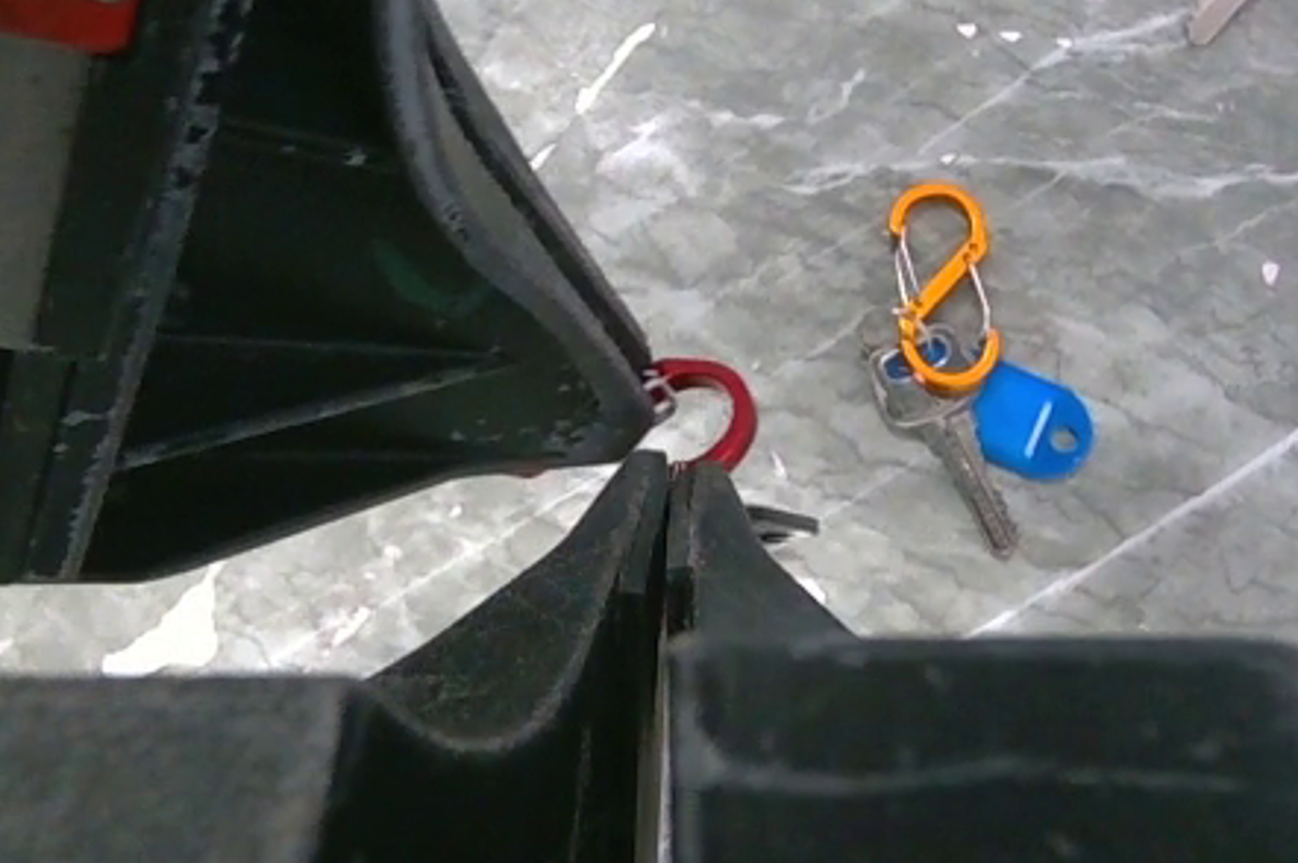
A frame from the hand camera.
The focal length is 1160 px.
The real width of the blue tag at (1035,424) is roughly 2.7 cm.
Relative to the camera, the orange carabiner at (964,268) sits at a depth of 27.0 cm.
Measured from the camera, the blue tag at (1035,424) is 26.2 cm away.
